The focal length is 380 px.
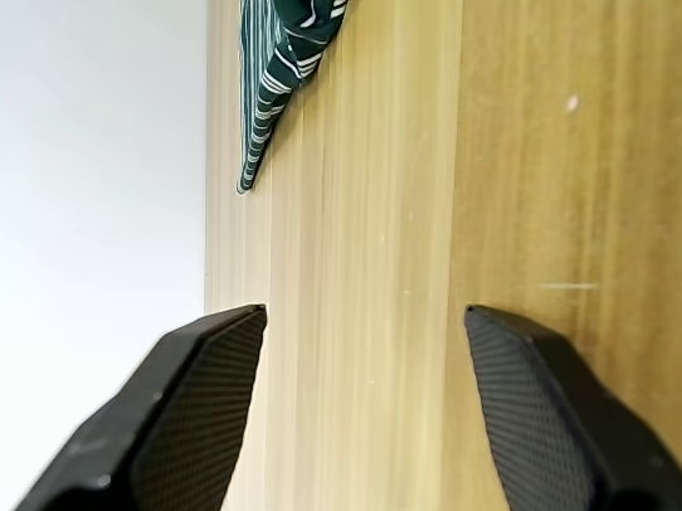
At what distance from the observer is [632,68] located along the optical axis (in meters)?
0.074

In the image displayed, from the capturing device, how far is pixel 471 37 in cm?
11.1

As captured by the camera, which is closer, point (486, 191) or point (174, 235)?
point (486, 191)

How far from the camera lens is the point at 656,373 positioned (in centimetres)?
6.4

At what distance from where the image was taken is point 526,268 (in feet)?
0.289

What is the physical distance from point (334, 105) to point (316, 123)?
0.082 feet

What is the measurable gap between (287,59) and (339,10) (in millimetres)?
38

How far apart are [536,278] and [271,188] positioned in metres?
0.258

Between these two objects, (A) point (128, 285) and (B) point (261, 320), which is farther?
(A) point (128, 285)

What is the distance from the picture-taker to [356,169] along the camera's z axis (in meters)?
0.177

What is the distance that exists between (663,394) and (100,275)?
679 mm

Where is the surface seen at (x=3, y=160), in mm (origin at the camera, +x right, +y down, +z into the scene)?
(-465, -130, 552)

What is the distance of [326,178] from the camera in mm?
208

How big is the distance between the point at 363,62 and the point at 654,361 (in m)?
0.156

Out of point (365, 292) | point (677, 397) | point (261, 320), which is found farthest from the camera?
point (365, 292)

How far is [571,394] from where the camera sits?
0.056 metres

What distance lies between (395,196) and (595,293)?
83 millimetres

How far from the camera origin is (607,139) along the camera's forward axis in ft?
0.257

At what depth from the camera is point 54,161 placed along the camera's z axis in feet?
1.895

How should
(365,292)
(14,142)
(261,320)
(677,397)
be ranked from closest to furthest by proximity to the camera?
(677,397), (261,320), (365,292), (14,142)

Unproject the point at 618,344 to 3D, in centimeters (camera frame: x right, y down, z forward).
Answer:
(5.3, 1.7, 7.0)

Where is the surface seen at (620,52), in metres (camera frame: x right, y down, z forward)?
(0.057, -0.041, 0.076)

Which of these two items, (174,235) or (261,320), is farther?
(174,235)
